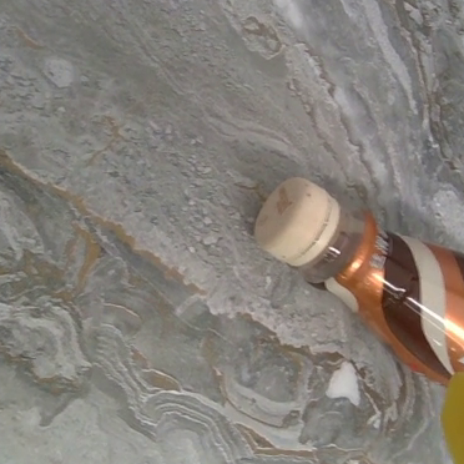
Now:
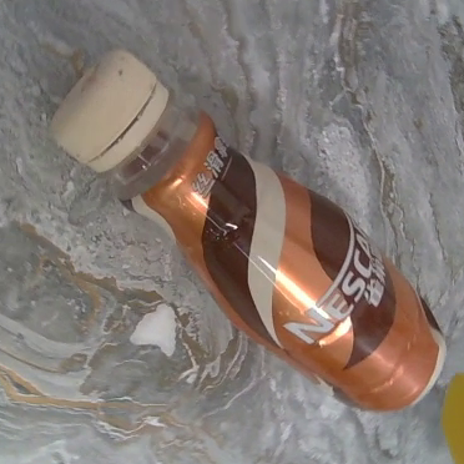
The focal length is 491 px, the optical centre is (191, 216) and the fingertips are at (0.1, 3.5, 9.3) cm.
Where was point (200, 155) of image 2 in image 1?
[371, 241]
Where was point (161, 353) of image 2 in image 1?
[350, 403]
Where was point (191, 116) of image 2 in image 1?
[355, 214]
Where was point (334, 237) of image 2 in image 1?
out of view
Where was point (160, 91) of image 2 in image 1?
[333, 202]
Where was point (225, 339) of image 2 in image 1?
[396, 386]
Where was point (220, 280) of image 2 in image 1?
[397, 333]
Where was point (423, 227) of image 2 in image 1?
out of view
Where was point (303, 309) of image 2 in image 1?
out of view
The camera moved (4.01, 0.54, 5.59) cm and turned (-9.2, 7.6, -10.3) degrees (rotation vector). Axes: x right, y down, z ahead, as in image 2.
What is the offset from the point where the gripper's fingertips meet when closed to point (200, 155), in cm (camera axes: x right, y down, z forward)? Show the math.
Same point in image 1: (371, 241)
Lens distortion: small
Without the rotation = (371, 241) rotated by (9.2, -7.6, 10.3) degrees = (300, 188)
Shift in x = 300 - 200 = 100 px
Pixels from centre = 300 - 191 = 109 px
Depth = (focal length × move right - pixels from centre × move ahead) / shift = (491 × 4.01 - 109 × 5.59) / 100 = (1968.91 - 609.31) / 100 = 1359.6 / 100 = 13.6 cm
Right of the camera = (x - centre x) × depth / focal length = (200 - 191) × 13.6 / 491 = 0.2 cm
Down from the camera = (y - centre y) × depth / focal length = (155 - 216) × 13.6 / 491 = -1.7 cm
Offset = (right, down, depth) - fingertips = (0.2, -1.7, 13.6) - (0.1, 3.5, 9.3) = (0.1, -5.2, 4.3) cm
Is that point where the fingertips would close? no
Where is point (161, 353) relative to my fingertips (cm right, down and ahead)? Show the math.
Same point in image 1: (350, 403)
Lens distortion: small
Without the rotation = (350, 403) rotated by (9.2, -7.6, 10.3) degrees = (249, 331)
Shift in x = 249 - 161 = 88 px
Pixels from centre = 249 - 191 = 58 px
Depth = (focal length × move right - pixels from centre × move ahead) / shift = (491 × 4.01 - 58 × 5.59) / 88 = (1968.91 - 324.22) / 88 = 1644.69 / 88 = 18.7 cm
Right of the camera = (x - centre x) × depth / focal length = (161 - 191) × 18.7 / 491 = -1.1 cm
Down from the camera = (y - centre y) × depth / focal length = (353 - 216) × 18.7 / 491 = 5.2 cm
Offset = (right, down, depth) - fingertips = (-1.1, 5.2, 18.7) - (0.1, 3.5, 9.3) = (-1.2, 1.7, 9.4) cm
Is that point where the fingertips would close? no
